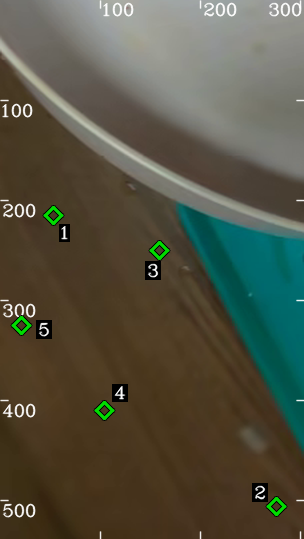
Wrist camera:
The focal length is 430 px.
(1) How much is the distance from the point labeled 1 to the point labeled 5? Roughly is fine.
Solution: about 12 cm
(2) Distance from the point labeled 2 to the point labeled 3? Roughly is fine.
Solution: about 25 cm
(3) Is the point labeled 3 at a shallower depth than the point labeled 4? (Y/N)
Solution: Y
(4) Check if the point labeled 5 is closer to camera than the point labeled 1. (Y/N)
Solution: N
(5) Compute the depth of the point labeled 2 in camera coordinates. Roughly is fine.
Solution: about 39 cm
